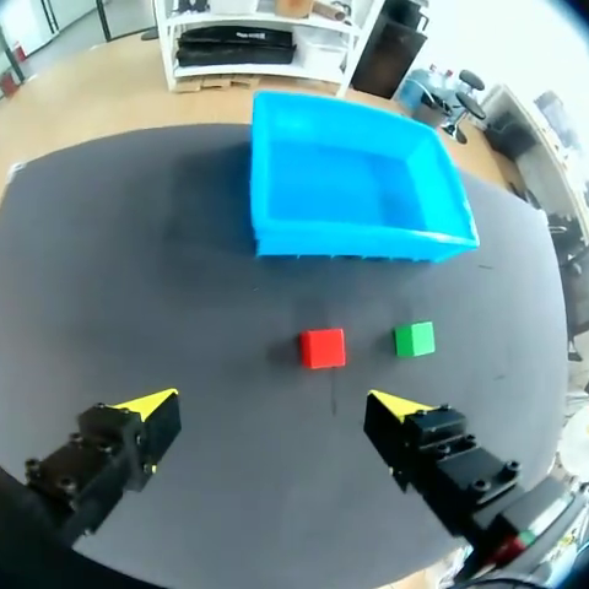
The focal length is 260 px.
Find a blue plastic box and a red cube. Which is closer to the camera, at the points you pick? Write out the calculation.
Blue plastic box: at (354, 178), depth ~ 26.7 cm
Red cube: at (322, 344), depth ~ 20.2 cm
Comparison: 20.2 < 26.7
Answer: red cube
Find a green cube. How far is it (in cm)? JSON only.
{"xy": [414, 338], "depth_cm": 21.1}
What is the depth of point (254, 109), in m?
0.193
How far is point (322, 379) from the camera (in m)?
0.223
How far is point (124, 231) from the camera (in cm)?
23.0
